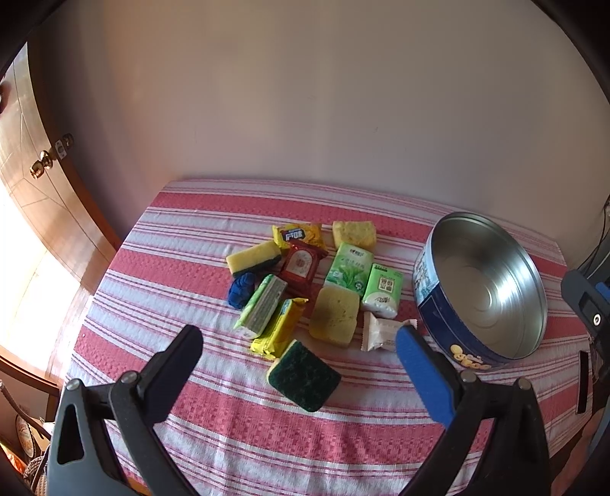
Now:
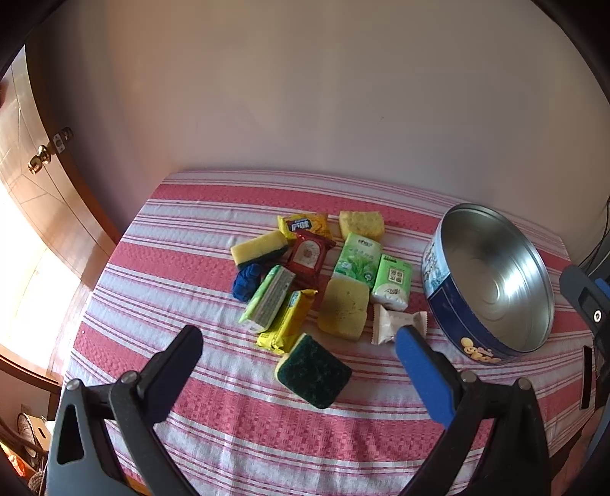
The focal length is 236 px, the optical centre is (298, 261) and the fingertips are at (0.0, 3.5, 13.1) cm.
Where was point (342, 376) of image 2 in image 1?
[331, 381]
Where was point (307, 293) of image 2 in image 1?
[298, 302]
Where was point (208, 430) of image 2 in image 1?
[203, 431]
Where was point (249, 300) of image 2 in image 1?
[243, 307]
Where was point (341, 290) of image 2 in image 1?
[332, 298]
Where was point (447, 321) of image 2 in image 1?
[437, 328]
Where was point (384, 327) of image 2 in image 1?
[373, 335]
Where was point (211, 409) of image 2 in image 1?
[206, 411]
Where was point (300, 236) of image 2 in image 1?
[293, 246]
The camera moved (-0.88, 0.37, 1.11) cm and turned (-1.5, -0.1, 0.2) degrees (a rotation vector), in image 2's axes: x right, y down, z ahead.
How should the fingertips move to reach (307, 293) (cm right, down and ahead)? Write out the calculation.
Match in image 1: (298, 302)
Lens distortion: small
With the camera's turn undone = (298, 302) rotated by (1.5, 0.1, -0.2) degrees = (299, 296)
Parallax in x = 299 − 307 = -8 px, too small to triangulate
Depth by eye ≈ 24.3 cm
Right of the camera = (x − centre x) × depth ÷ focal length = (307 − 298) × 24.3 ÷ 236 = 0.9 cm
Down from the camera = (y − centre y) × depth ÷ focal length = (293 − 261) × 24.3 ÷ 236 = 3.3 cm
From the fingertips = (right, down, depth) − fingertips = (0.9, 3.3, 24.3) − (0.0, 3.5, 13.1) = (0.9, -0.2, 11.2) cm
Between the fingers? no
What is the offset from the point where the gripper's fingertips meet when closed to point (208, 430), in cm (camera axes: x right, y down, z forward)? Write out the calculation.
Match in image 1: (203, 431)
Lens distortion: too large to triangulate
Depth by eye ≈ 19.7 cm
Right of the camera ≈ -9.9 cm
Down from the camera ≈ 18.7 cm
From the fingertips = (right, down, depth) − fingertips = (-9.9, 18.7, 19.7) − (0.0, 3.5, 13.1) = (-9.9, 15.2, 6.6) cm
Between the fingers? no
